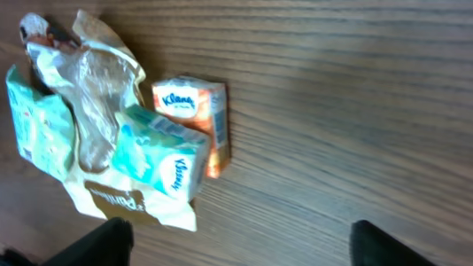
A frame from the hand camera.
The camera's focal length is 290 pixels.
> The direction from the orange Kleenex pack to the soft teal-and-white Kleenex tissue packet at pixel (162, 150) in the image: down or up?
Down.
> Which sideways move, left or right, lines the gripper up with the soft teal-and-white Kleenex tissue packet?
Left.
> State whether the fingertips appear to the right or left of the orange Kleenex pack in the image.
Right.
